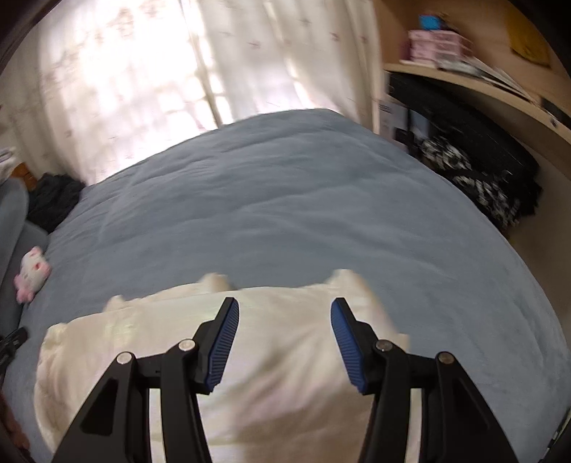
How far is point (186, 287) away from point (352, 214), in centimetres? Around 31.2 centimetres.
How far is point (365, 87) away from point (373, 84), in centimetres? Around 7.5 centimetres.
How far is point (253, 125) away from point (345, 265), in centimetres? Around 81.2 centimetres.
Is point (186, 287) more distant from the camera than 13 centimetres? yes
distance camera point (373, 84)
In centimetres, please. Looks like 92.2 centimetres.
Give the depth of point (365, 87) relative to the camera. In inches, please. Approximately 35.8 inches.
